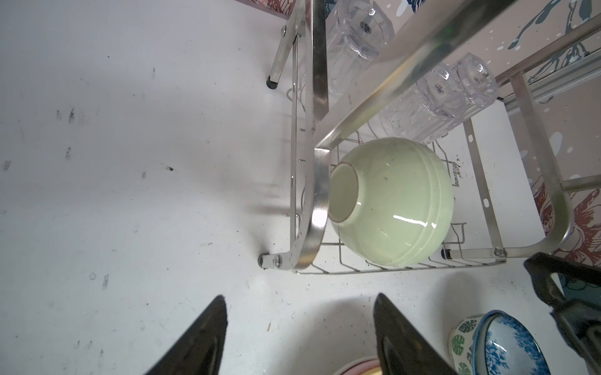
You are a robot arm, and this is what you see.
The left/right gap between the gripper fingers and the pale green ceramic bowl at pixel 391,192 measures 0.069 m to the right.
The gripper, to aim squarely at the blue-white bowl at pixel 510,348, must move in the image down.
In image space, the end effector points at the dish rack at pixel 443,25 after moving up.
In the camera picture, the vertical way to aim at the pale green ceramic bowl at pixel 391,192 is up.
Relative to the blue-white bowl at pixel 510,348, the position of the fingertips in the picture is higher.
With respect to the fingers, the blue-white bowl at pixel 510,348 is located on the right.
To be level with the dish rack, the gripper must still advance 0.009 m.
